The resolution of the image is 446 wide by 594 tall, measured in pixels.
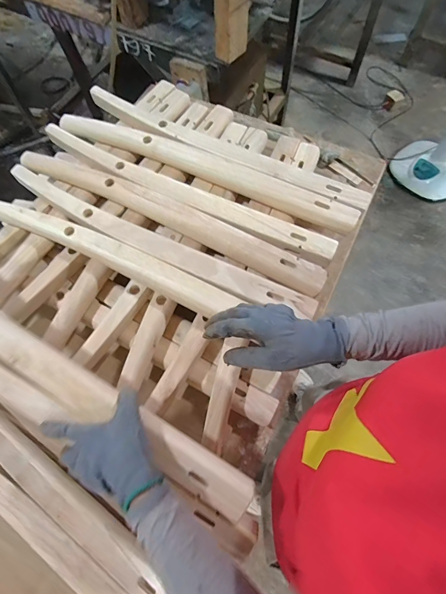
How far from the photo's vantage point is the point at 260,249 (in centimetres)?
54.2

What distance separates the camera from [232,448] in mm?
522

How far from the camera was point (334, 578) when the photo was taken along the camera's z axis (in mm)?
213

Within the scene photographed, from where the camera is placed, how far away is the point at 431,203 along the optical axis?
65.75 inches

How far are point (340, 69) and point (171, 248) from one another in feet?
6.73

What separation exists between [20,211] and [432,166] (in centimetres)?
185.4

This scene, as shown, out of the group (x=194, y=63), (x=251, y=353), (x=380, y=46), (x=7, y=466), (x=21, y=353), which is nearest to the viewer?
(x=251, y=353)

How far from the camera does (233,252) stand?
0.56 metres

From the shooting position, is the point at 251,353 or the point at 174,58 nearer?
the point at 251,353

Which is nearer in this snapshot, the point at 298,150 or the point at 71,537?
the point at 71,537

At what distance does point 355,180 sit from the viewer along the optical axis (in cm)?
71.0

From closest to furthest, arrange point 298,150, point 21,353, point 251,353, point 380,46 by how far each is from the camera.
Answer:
point 251,353 → point 21,353 → point 298,150 → point 380,46

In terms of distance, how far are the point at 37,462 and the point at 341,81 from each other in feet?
7.76

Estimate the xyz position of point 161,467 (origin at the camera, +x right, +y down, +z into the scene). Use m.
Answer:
(-0.073, 0.204, 0.399)

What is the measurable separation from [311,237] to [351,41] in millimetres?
2345

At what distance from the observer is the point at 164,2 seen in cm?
93.2

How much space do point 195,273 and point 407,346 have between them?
1.015 feet

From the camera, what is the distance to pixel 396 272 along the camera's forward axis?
59.25 inches

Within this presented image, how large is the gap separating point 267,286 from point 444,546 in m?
0.37

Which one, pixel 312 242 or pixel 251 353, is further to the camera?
pixel 312 242

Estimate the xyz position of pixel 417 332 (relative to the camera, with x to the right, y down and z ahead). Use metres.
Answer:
(0.204, 0.038, 0.351)

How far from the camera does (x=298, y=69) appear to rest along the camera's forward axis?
194.5 cm

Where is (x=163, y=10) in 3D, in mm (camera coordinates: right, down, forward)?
(-166, -805, 938)
